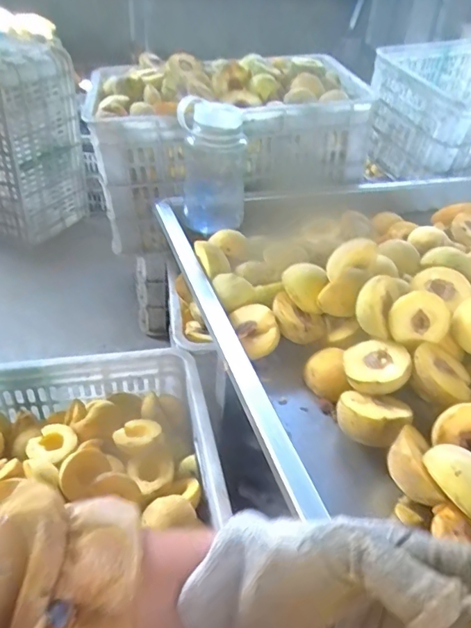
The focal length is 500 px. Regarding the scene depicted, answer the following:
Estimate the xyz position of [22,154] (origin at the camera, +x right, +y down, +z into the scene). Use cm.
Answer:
(-58.9, -44.1, 138.1)

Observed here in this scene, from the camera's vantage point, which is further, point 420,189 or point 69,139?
point 69,139

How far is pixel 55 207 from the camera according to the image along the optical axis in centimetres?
156.8

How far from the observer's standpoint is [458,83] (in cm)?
160.5

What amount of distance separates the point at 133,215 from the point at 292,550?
831mm

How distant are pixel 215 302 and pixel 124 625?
1.296 feet

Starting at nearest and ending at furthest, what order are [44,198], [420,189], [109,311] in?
[420,189] → [109,311] → [44,198]

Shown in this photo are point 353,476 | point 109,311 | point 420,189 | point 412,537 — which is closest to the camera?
point 412,537

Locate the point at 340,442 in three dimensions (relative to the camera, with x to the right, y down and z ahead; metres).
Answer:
(0.104, 0.127, 0.494)

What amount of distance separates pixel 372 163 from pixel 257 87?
29.26 inches

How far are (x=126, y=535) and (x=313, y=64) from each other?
99.6 cm

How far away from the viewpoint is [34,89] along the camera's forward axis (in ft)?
4.65

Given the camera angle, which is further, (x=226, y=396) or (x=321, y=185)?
(x=321, y=185)

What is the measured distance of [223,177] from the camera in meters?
0.74

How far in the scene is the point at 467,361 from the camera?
0.53 meters

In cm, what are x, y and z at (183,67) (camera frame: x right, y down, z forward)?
(-10.8, -51.4, 104.0)

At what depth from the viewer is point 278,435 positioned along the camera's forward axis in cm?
47.2

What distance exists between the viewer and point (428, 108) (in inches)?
50.02

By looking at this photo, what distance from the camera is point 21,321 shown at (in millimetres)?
1261

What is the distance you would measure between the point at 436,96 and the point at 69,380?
1109mm

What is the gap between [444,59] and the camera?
1.52 m

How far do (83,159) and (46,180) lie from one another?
0.25 meters

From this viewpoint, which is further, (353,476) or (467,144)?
(467,144)
